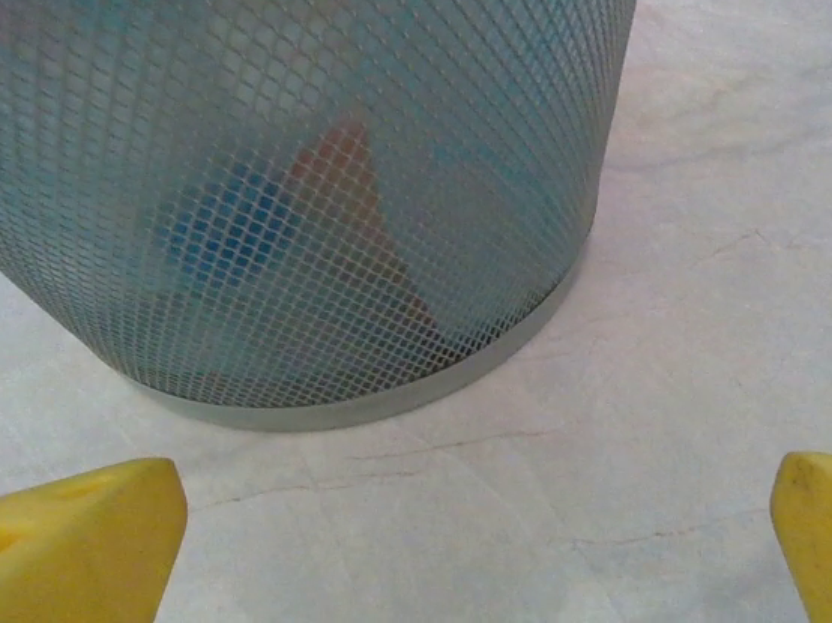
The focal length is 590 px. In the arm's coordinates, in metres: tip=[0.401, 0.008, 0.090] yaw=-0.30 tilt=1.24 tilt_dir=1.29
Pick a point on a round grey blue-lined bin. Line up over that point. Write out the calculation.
Round grey blue-lined bin: pixel (302, 134)
Where the gripper would land: (493, 619)
Error right in the picture ≈ -0.029 m
Error up in the picture ≈ 0.049 m
Picture right, in the arm's axes = (cos(yaw), sin(yaw)) = (cos(-0.30), sin(-0.30)) = (0.955, -0.296)
Picture up, in the arm's axes = (-sin(yaw), cos(yaw)) = (0.296, 0.955)
Move = error right · picture right + error up · picture up = -0.029 · (0.955, -0.296) + 0.049 · (0.296, 0.955) = (-0.013, 0.055) m
Goal = tip + move = (0.401, 0.008) + (-0.013, 0.055) = (0.388, 0.063) m
Distance to move = √((-0.013)² + 0.055²) = 0.057 m
Already lined up (within 0.02 m)? 0.057 ≥ 0.02, so no
